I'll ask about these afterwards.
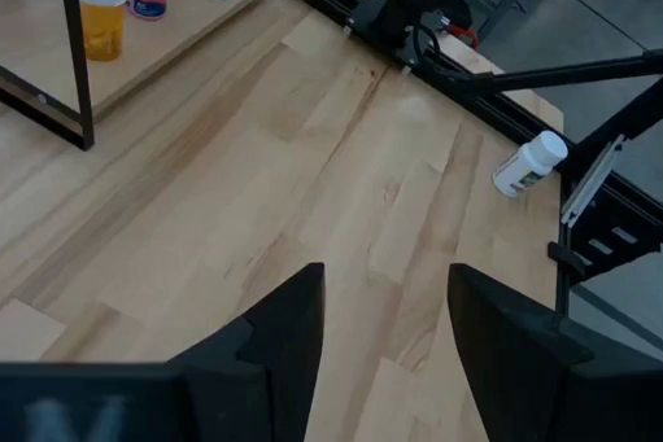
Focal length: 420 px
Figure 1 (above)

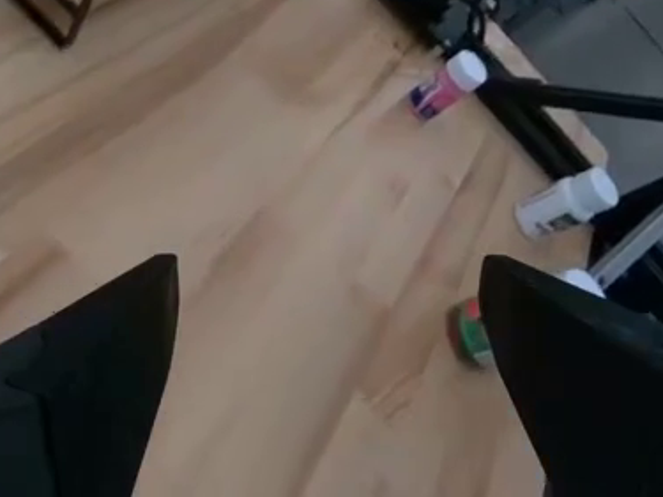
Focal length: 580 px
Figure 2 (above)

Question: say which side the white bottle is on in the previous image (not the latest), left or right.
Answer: right

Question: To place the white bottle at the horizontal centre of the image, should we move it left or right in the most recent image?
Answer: left

